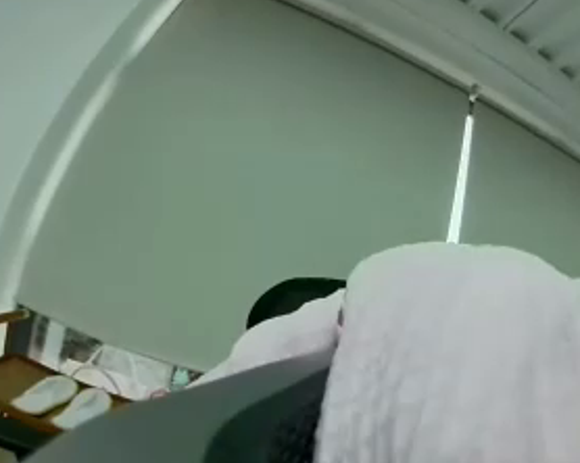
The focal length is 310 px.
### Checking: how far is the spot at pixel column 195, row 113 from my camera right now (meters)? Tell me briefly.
That's 1.41 m.

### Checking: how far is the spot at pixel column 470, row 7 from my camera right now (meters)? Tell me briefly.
That's 1.39 m.

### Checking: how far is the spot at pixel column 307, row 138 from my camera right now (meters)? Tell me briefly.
That's 1.46 m.

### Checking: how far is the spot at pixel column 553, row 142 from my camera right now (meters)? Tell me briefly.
That's 1.70 m.

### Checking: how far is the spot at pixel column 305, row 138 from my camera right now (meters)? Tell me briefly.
That's 1.46 m.

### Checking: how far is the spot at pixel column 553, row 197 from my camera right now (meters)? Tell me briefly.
That's 1.62 m.

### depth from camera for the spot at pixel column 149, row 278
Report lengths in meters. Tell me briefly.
Approximately 1.29 m.

